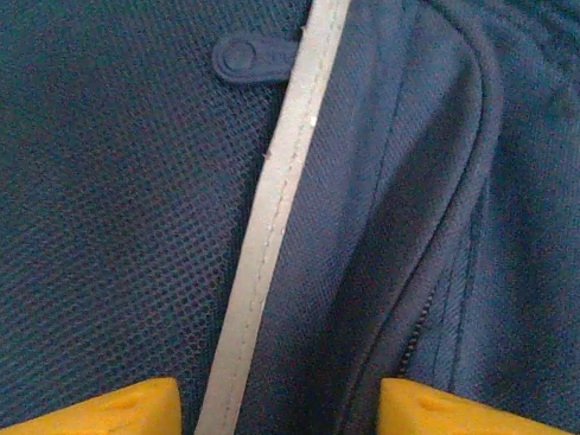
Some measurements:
Measured from the camera, point [45, 238] is 10.9 cm away.
From the lens, point [311, 396] is about 10.4 cm away.
The distance from the bag fabric at [69, 243] to point [45, 238] is 0.6 cm.
Between point [383, 208] and point [469, 428], the lens is nearest to point [469, 428].
From the viewpoint of this photo, the bag fabric at [69, 243] is 10.9 cm away.
